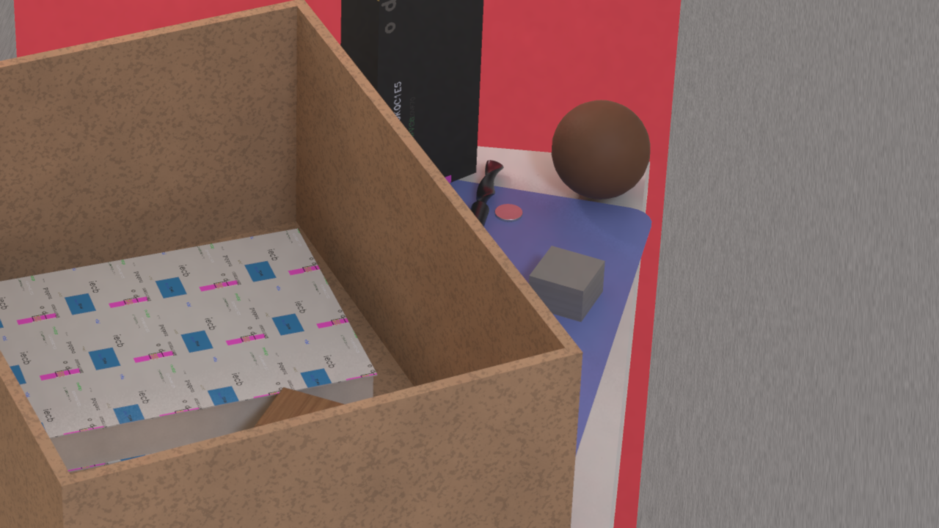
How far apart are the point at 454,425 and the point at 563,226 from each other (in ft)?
1.391

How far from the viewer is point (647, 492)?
3016 millimetres

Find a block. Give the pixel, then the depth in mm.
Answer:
[568, 282], 2098 mm

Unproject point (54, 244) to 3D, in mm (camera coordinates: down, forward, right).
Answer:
(-12, 2105, -266)

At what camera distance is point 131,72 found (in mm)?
2057

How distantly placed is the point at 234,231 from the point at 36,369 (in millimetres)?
219

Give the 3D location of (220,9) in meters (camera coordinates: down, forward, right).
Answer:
(-0.203, 2.613, -0.198)

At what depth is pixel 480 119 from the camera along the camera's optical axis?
264.9 cm

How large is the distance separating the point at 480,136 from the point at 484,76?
0.187ft

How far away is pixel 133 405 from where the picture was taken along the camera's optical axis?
1.969 m

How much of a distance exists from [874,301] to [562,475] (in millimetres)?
1467

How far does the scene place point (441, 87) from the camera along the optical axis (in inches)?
85.62

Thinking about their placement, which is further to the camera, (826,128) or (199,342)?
(826,128)

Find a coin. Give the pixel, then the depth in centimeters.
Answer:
[508, 213], 219.9 centimeters

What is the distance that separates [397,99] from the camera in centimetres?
215.5

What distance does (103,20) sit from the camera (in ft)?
8.631

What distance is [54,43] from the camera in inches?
104.27

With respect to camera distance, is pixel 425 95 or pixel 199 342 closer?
pixel 199 342

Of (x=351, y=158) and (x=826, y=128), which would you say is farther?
(x=826, y=128)
